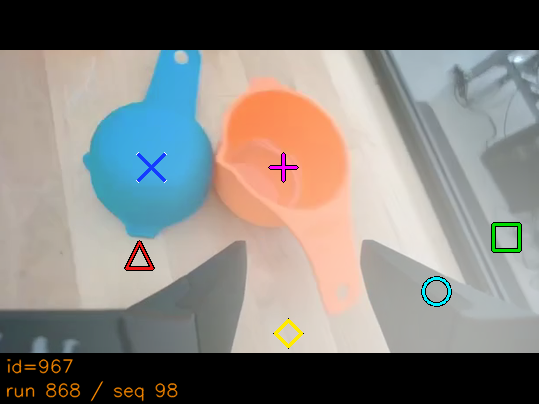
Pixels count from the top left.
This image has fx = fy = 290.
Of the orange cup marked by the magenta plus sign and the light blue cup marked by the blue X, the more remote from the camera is the orange cup.
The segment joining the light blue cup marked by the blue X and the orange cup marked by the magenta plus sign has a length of 4.0 in.
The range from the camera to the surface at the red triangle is 6.7 in.
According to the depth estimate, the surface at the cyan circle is 2.6 in from the camera.
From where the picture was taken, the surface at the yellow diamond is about 7.4 in away.
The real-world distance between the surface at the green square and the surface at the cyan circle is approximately 89.1 in.
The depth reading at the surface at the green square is 69.9 in.
